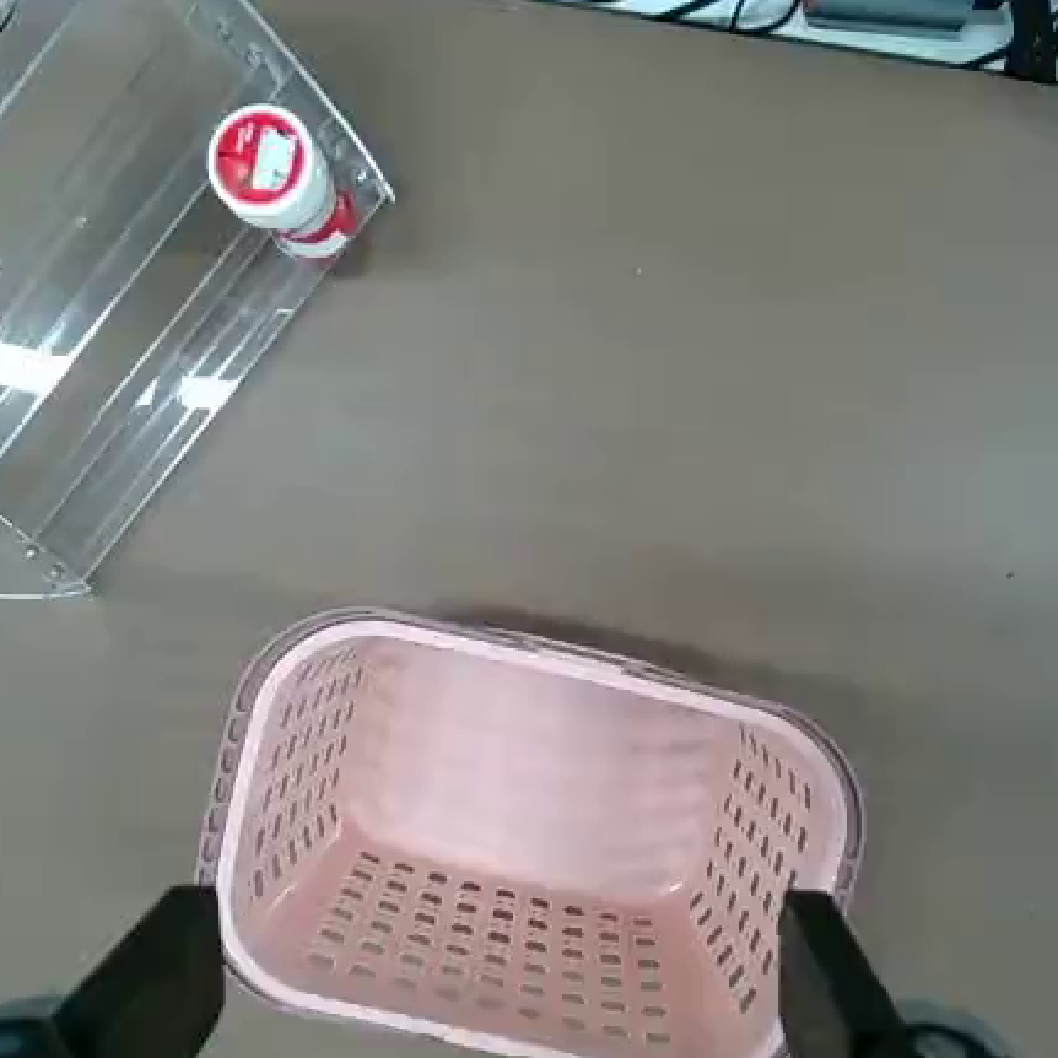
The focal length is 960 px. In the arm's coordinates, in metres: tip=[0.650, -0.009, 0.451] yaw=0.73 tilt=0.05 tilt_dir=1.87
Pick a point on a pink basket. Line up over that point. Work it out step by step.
Pink basket: pixel (531, 656)
Spot straight below the gripper: (535, 656)
Error right in the image ≈ -0.002 m
Error up in the image ≈ -0.001 m
Image right, in the arm's axes = (cos(yaw), sin(yaw)) = (cos(0.73), sin(0.73)) = (0.745, 0.667)
Image up, in the arm's axes = (-sin(yaw), cos(yaw)) = (-0.667, 0.745)
Move = error right * image right + error up * image up = -0.002 * (0.745, 0.667) + (-0.001) * (-0.667, 0.745) = (-0.001, -0.002) m
Goal = tip + move = (0.650, -0.009) + (-0.001, -0.002) = (0.649, -0.011) m
Distance to move = sqrt((-0.001)^2 + (-0.002)^2) = 0.002 m
Lined up to begin with (within 0.02 m)? 0.002 < 0.02, so yes
